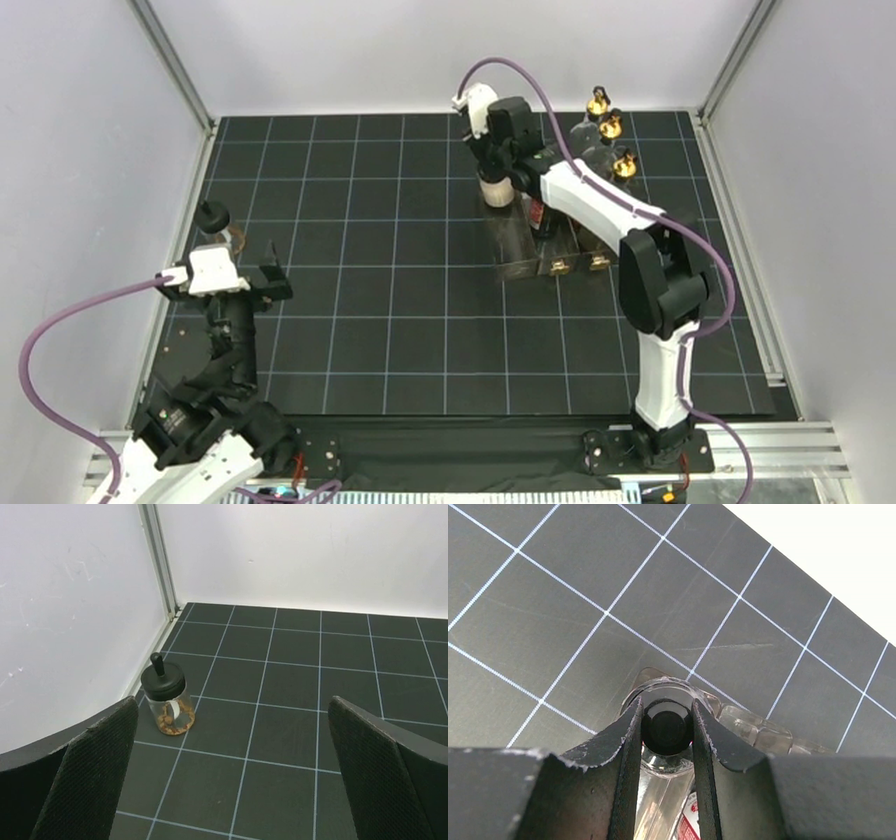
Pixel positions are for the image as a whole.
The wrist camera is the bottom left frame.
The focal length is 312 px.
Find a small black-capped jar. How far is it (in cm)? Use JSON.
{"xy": [166, 703], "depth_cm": 45.1}
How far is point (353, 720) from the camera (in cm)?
12.1
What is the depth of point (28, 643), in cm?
39.4
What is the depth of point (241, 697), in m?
0.554
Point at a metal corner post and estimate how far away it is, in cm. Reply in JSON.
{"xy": [157, 548], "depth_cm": 68.7}
